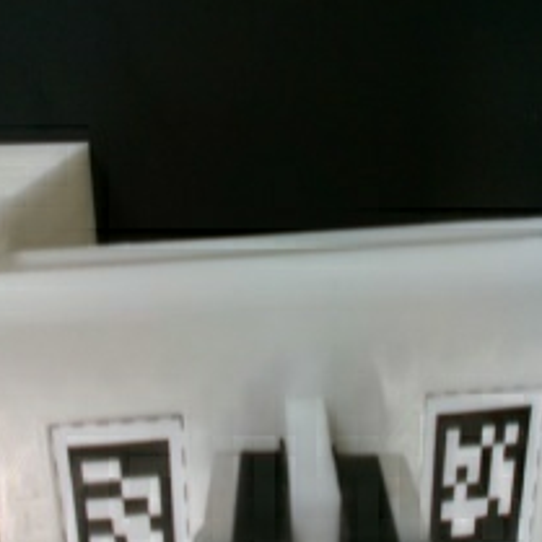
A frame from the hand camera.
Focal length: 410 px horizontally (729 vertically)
- est. distance the point at (167, 9) to the point at (353, 92) (m): 0.06
- depth to the point at (237, 353) (m): 0.11
- the point at (81, 211) observed depth (m): 0.13
- the point at (353, 92) depth estimate (m): 0.13
- depth to the point at (353, 348) (m): 0.11
- est. distance the point at (81, 211) to the point at (353, 348) (m): 0.09
- Euclidean distance the point at (237, 353) to the point at (58, 24) (m): 0.08
- measured depth of the point at (58, 24) (m): 0.12
